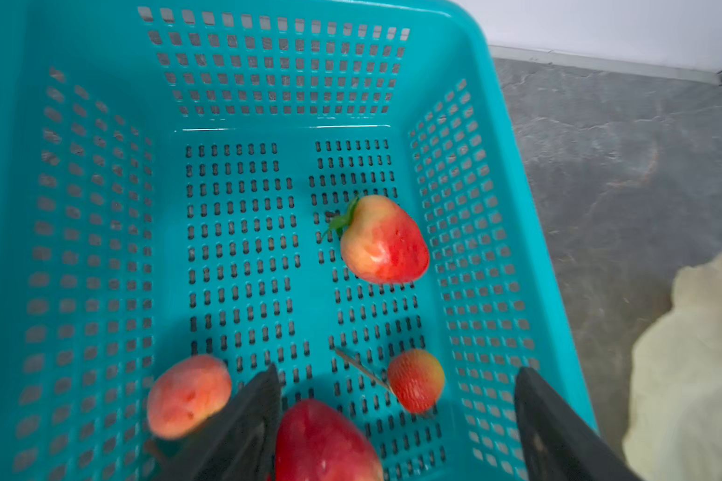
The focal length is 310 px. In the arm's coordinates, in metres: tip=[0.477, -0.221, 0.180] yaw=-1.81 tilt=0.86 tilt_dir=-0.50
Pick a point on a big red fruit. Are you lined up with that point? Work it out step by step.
Big red fruit: pixel (324, 448)
Going straight down, the gripper lands at: (325, 360)
Error right in the picture ≈ -0.002 m
Error up in the picture ≈ -0.044 m
Picture right, in the arm's axes = (cos(yaw), sin(yaw)) = (cos(-1.81), sin(-1.81)) = (-0.237, -0.972)
Picture up, in the arm's axes = (-sin(yaw), cos(yaw)) = (0.972, -0.237)
Move = error right × picture right + error up × picture up = -0.002 × (-0.237, -0.972) + (-0.044) × (0.972, -0.237) = (-0.042, 0.012) m
Target = tip + move = (0.477, -0.221) + (-0.042, 0.012) = (0.435, -0.209) m
Distance to move = √((-0.042)² + 0.012²) = 0.044 m
Lined up (within 0.02 m)? 0.044 ≥ 0.02, so no
